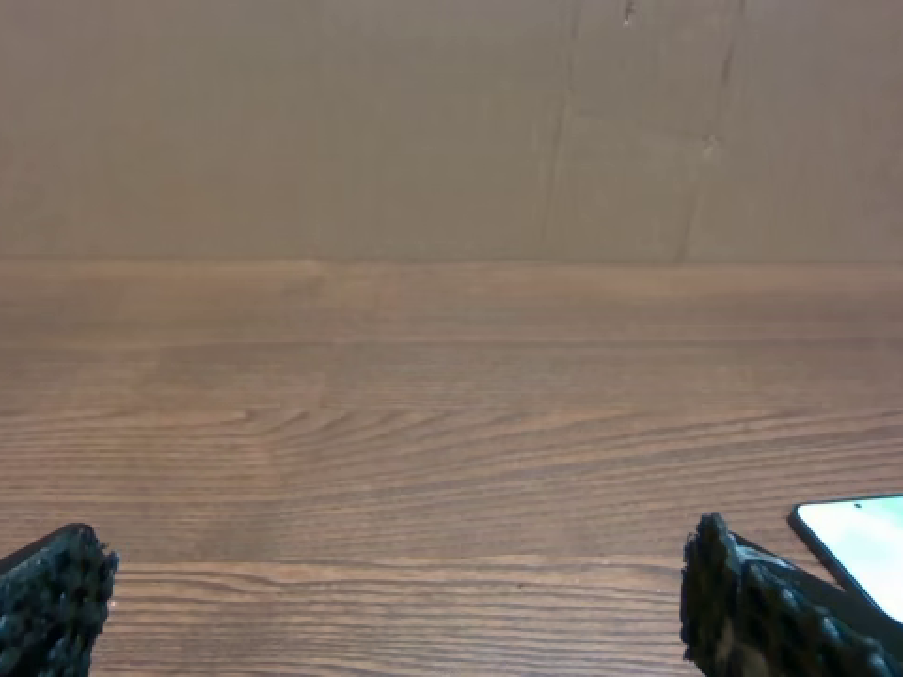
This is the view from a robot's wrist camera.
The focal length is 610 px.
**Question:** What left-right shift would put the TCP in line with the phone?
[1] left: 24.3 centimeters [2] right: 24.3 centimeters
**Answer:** 2

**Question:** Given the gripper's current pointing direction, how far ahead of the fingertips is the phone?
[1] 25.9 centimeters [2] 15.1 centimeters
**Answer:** 2

